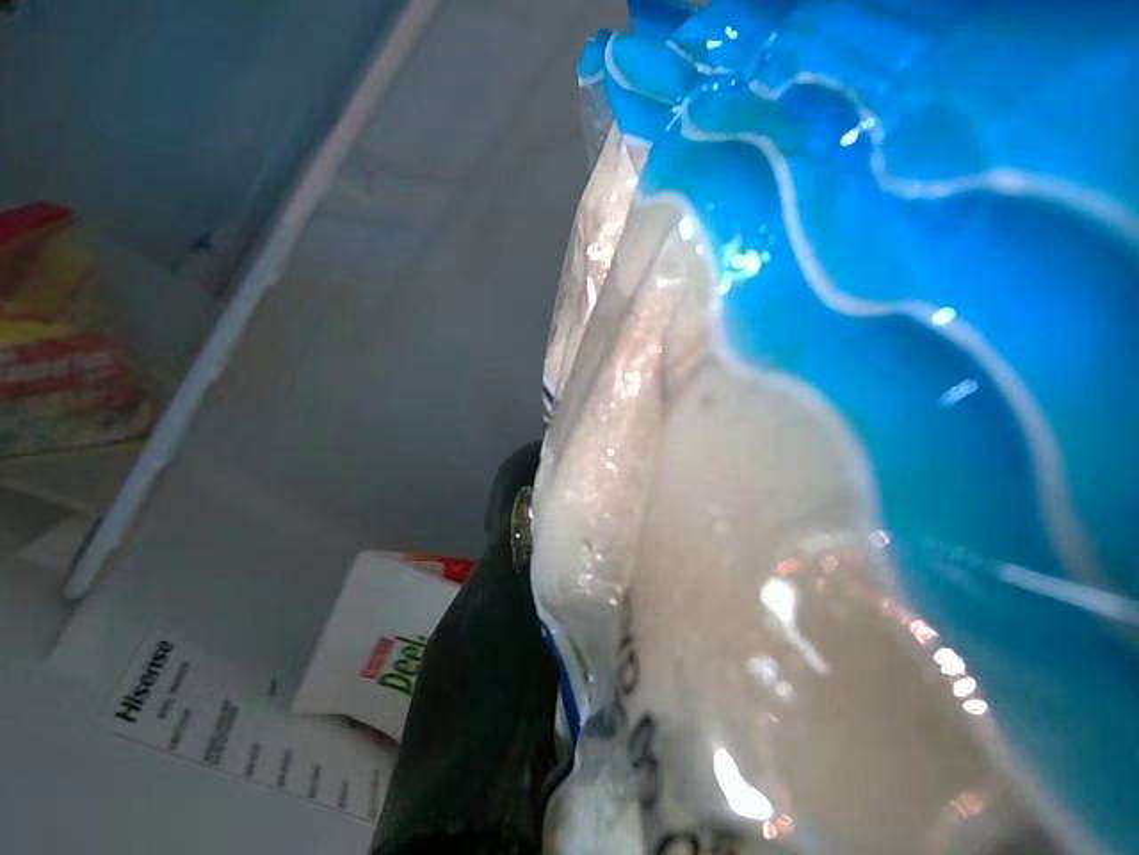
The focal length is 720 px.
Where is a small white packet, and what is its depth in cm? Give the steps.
Pixel: (388, 606)
Edge pixels: (348, 715), (415, 555)
Apparent span = sqrt((415 - 348)^2 + (715 - 555)^2) = 173 px
Actual span: about 5.5 cm
Depth = focal length * actual span / apparent span = 720 * 5.5 / 173 = 22.9 cm
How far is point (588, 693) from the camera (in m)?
0.062
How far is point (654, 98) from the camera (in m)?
0.078
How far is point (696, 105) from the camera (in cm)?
7.4
